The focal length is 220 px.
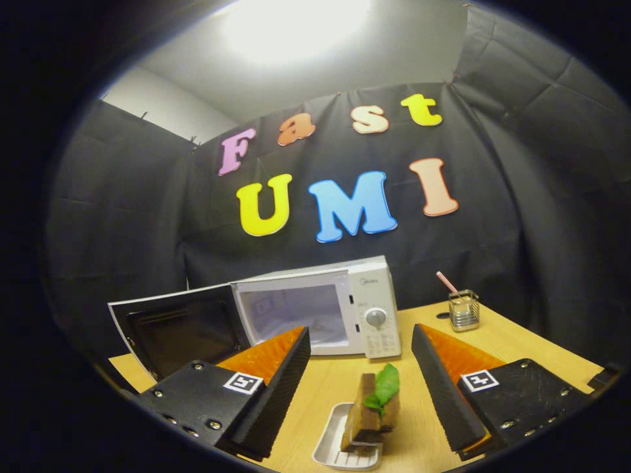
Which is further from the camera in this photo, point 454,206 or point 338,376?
point 454,206

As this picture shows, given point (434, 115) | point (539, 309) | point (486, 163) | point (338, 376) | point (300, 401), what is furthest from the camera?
point (434, 115)

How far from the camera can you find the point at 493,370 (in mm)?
49

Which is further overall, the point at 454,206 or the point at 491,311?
the point at 454,206

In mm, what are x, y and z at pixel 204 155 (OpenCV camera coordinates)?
(-823, -651, 1288)

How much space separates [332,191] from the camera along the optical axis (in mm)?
920

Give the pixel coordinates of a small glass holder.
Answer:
(464,310)

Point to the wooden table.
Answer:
(514, 348)

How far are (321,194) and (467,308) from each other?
760 millimetres

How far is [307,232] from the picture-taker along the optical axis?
36.91 inches

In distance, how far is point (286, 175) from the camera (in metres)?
1.02

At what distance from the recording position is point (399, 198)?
812 millimetres

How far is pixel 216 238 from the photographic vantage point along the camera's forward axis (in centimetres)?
112.0

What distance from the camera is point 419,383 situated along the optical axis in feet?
0.83

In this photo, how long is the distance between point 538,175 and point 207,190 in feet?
5.42

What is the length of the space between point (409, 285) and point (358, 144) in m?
0.76

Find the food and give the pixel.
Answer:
(372,407)

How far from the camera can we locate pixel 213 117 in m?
2.06

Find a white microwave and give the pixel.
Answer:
(330, 309)

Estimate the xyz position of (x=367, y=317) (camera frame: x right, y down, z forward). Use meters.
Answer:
(0.093, 0.178, 0.374)

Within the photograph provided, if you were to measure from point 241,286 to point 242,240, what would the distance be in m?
0.59

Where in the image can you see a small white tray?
[332,444]
